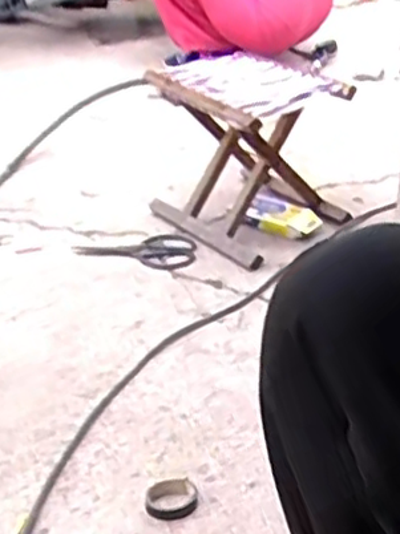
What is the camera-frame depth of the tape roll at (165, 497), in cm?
93.4
